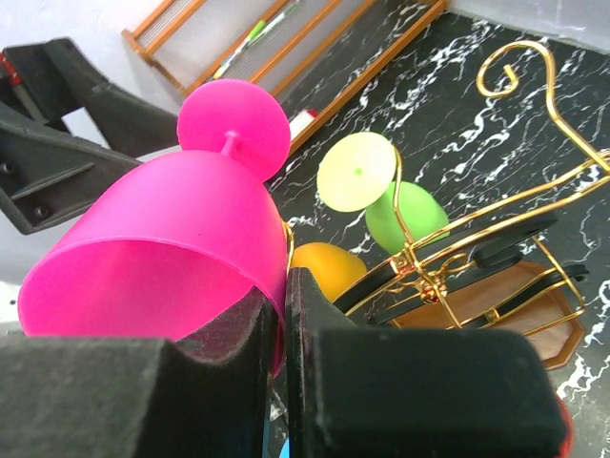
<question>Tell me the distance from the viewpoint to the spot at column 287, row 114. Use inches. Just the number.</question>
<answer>31.5</answer>
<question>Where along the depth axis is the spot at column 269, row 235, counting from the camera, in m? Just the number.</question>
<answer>0.130</answer>
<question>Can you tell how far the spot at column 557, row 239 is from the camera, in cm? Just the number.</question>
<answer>47.4</answer>
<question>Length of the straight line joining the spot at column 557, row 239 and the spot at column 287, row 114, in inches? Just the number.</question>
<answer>21.7</answer>
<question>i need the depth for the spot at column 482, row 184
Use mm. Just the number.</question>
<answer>546</answer>
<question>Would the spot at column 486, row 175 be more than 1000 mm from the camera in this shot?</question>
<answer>Nope.</answer>
